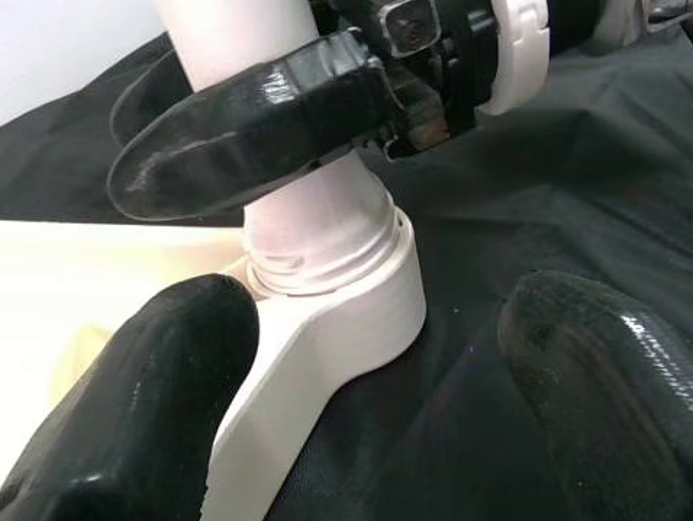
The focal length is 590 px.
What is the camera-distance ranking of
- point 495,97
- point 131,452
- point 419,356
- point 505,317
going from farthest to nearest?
point 419,356 → point 495,97 → point 505,317 → point 131,452

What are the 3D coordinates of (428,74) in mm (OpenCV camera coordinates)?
(19, -44, 140)

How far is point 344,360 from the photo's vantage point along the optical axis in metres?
0.19

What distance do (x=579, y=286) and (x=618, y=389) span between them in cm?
2.1

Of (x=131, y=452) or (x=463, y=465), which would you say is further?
(x=463, y=465)

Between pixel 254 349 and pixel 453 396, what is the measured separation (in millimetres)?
100

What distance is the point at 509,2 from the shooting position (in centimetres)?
13.1

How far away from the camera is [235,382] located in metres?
0.09

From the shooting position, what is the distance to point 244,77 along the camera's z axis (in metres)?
0.12

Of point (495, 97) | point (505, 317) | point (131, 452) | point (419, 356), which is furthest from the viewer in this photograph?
point (419, 356)

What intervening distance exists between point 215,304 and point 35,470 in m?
0.04

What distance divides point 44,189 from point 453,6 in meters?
0.36

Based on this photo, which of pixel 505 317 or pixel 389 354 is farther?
pixel 389 354

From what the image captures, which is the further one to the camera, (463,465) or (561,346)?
(463,465)

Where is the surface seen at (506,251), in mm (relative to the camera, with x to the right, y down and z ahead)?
(60, -3, 224)

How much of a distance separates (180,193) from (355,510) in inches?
3.95

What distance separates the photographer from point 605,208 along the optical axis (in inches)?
9.10

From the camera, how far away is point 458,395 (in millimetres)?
185

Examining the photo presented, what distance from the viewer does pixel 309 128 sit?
0.12 metres

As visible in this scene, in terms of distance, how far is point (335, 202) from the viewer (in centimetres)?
16.7

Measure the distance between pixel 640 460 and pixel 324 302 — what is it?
11.8 cm

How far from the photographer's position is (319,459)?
18.0 centimetres

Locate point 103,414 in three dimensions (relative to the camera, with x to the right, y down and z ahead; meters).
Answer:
(-0.026, 0.016, 0.062)
